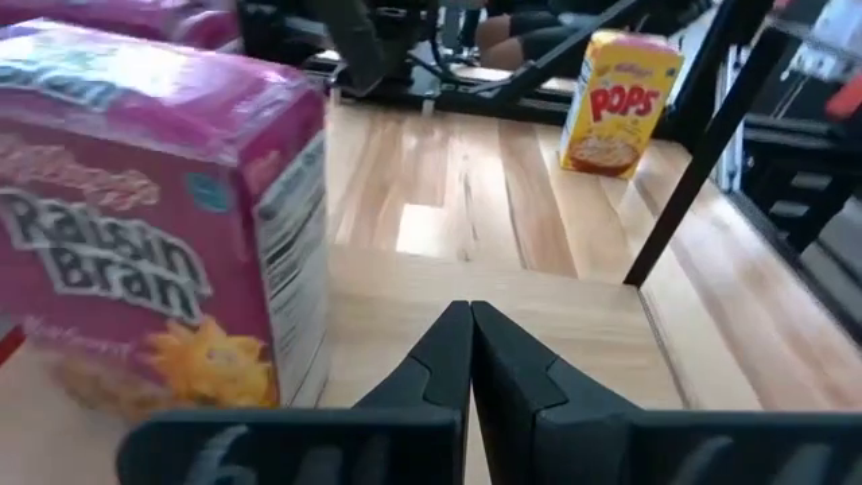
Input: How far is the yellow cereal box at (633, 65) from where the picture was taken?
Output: About 14.5 in
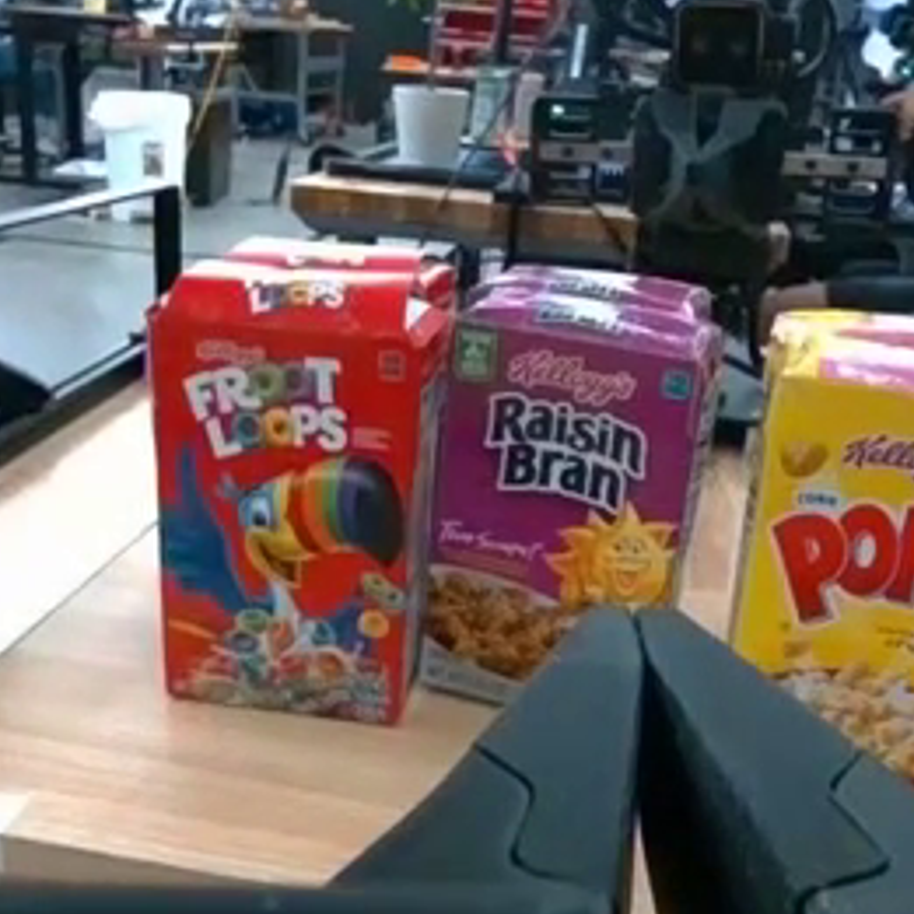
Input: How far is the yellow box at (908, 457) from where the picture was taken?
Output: About 12.0 in
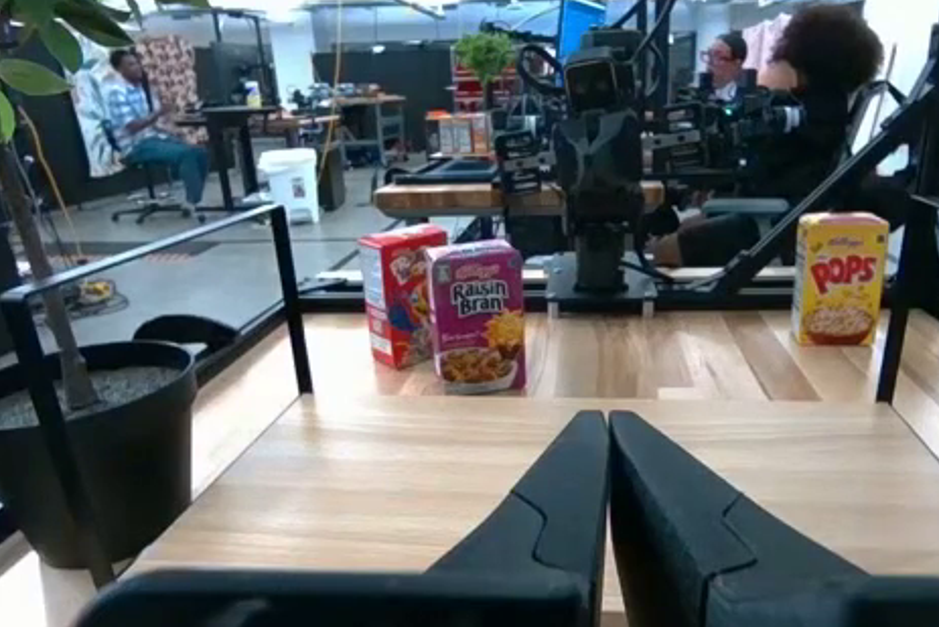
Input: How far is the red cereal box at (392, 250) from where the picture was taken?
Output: About 22.6 in
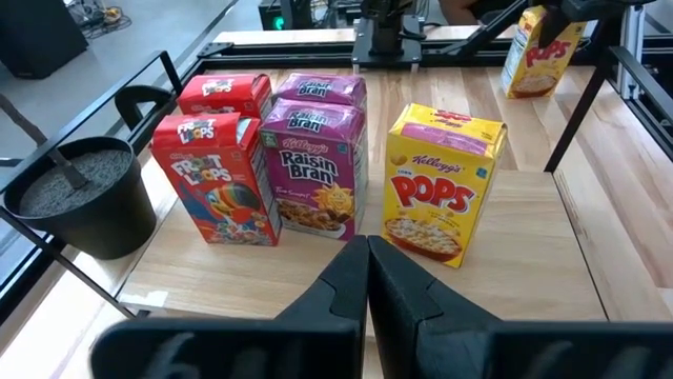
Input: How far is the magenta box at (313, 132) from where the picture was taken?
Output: About 9.5 in
